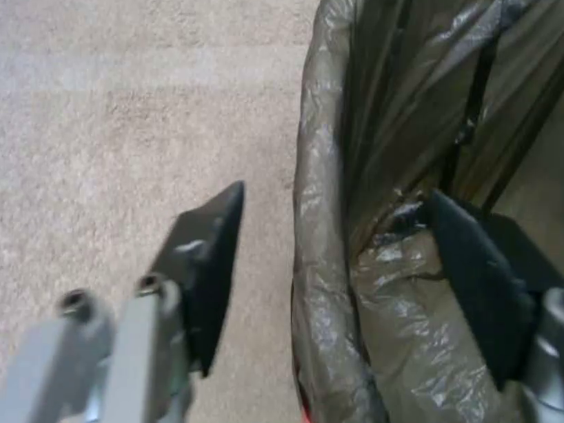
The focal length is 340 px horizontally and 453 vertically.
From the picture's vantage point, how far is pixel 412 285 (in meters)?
0.31

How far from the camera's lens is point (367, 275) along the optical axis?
12.58 inches

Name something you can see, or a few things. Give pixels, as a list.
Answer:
- floor (101, 97)
- trash can (323, 166)

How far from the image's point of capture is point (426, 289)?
1.023 ft

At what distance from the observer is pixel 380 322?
306 mm

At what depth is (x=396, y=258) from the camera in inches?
12.60
